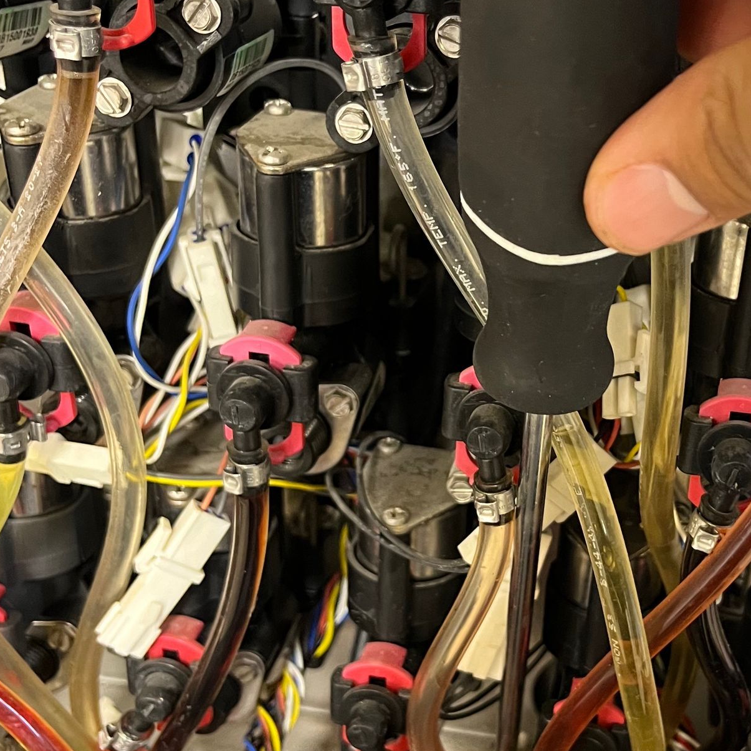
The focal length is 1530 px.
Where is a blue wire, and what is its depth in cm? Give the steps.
Position in the image: (162, 261)
Edge pixels: (134, 356), (200, 136)
Span in the image = sqrt((200 - 134)**2 + (356 - 136)**2) = 230 px
Physical span ~ 6.2 cm
Distance = focal length * physical span / span in the image = 1530 * 6.2 / 230 = 41.2 cm
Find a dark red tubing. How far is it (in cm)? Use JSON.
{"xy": [738, 537], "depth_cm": 33.7}
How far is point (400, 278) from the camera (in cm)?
44.5
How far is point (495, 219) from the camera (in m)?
0.237
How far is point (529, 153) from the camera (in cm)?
22.9
